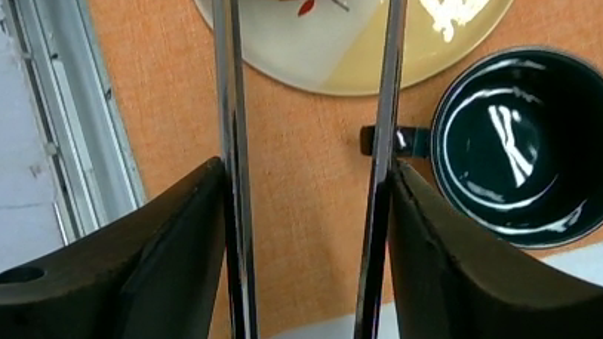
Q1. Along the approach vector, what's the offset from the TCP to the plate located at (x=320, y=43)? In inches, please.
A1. 6.5 inches

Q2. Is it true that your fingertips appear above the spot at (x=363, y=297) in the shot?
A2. yes

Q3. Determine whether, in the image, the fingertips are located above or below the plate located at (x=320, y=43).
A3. below

